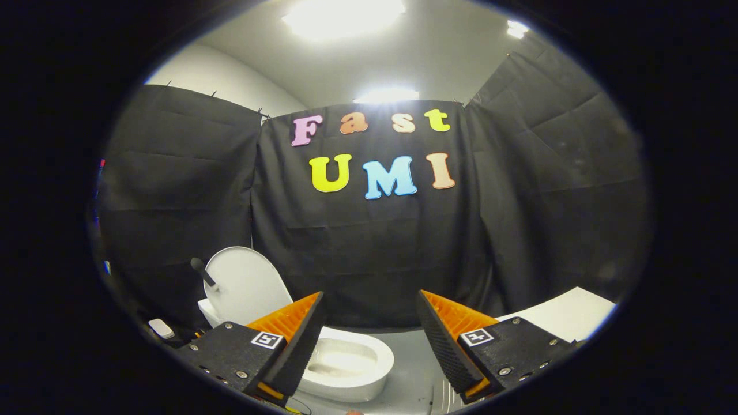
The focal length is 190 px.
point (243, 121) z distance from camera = 1175 mm
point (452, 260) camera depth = 1159 mm
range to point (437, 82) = 2161 mm
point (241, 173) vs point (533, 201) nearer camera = point (533, 201)
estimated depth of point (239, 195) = 1152 mm
